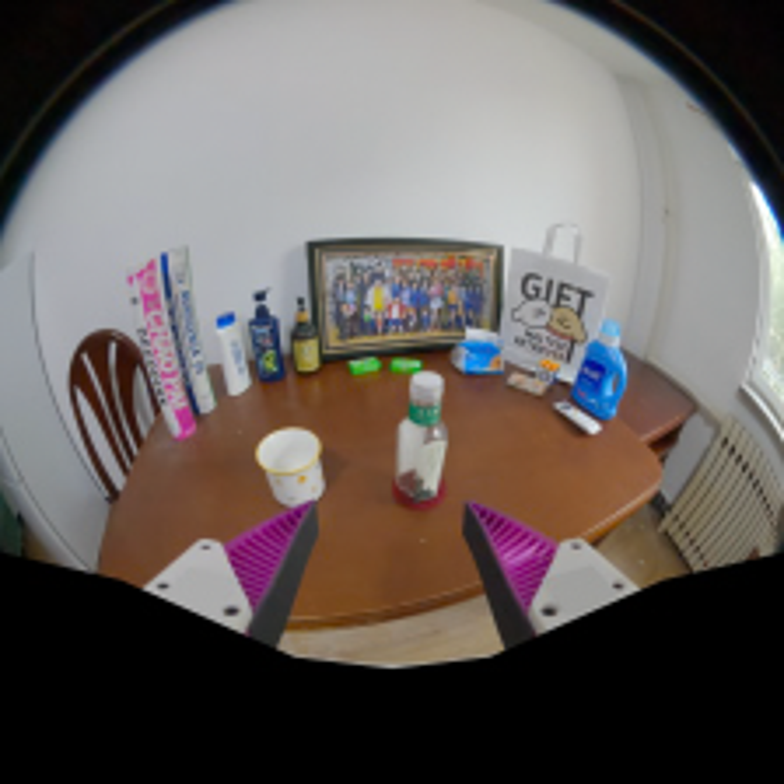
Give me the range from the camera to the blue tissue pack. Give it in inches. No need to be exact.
31

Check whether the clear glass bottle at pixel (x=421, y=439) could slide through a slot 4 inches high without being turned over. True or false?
false

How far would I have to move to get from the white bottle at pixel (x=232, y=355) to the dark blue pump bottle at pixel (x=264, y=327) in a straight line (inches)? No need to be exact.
4

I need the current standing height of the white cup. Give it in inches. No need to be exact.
4

